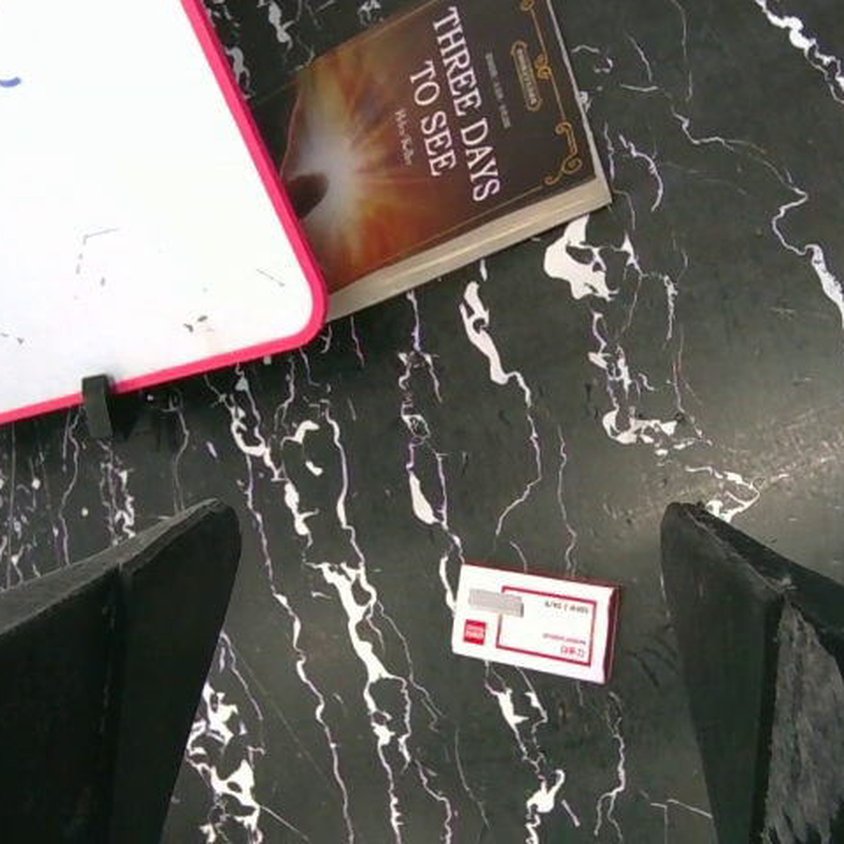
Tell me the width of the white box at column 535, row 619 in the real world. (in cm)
About 3.8 centimetres

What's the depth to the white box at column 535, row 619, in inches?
About 12.6 inches

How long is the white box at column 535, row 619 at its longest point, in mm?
About 69 millimetres

